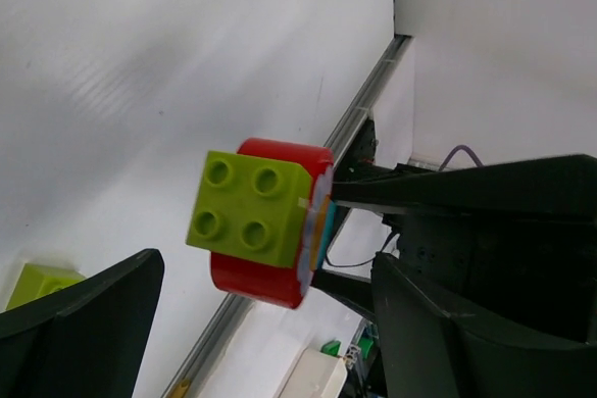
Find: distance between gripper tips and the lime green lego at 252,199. about 3.4 cm
